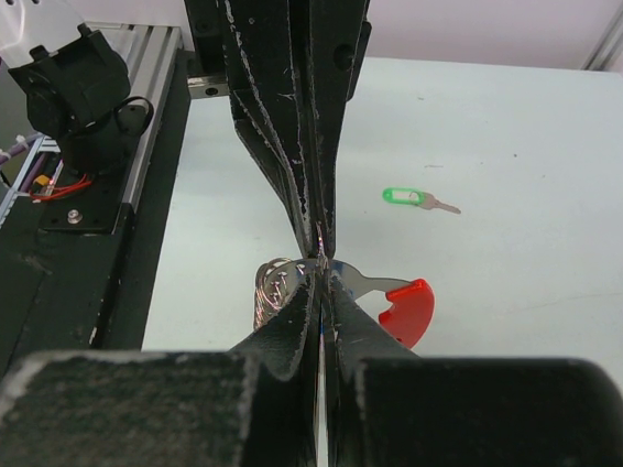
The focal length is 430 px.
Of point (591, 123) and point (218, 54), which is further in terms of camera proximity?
point (591, 123)

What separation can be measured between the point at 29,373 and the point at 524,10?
0.82 m

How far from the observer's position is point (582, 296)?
0.44m

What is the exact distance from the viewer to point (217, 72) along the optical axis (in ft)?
0.65

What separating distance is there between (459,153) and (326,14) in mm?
456

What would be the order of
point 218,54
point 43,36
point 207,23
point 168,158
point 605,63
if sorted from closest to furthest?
point 207,23
point 218,54
point 43,36
point 168,158
point 605,63

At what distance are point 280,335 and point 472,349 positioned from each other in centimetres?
35.7

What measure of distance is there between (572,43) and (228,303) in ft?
2.37

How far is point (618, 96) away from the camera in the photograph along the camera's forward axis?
662 mm

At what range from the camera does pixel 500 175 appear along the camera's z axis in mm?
538

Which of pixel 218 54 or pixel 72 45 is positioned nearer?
pixel 218 54

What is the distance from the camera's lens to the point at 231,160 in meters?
0.52

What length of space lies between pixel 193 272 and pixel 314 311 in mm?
344

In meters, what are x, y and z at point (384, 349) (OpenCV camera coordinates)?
(0.014, 0.021, 0.079)

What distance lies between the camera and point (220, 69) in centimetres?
20.0

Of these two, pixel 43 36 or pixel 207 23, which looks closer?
pixel 207 23

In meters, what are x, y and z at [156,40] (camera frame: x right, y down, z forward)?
(-0.238, -0.298, 0.663)

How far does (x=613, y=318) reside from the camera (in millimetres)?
428

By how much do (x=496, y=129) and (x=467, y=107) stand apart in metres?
0.06

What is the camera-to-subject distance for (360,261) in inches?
17.65

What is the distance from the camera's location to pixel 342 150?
0.55 metres

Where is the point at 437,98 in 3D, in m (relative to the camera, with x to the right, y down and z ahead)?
(0.185, -0.198, 0.623)

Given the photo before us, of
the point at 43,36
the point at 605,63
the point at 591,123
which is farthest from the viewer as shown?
the point at 605,63
